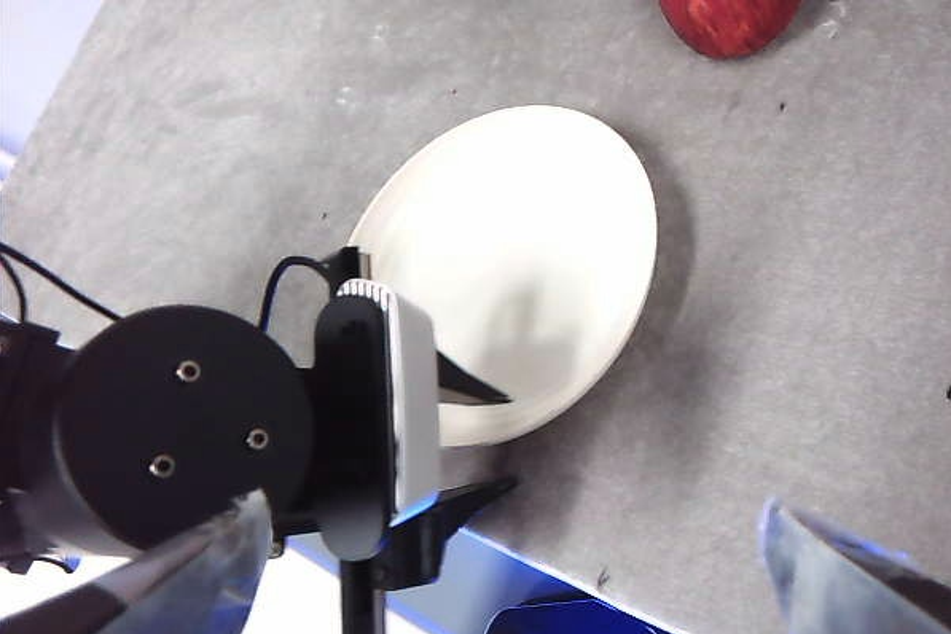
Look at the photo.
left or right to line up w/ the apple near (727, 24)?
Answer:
Right.
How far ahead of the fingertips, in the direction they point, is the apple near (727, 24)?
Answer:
About 26.3 centimetres.
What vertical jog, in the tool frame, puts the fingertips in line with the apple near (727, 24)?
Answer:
Up by 10.6 centimetres.
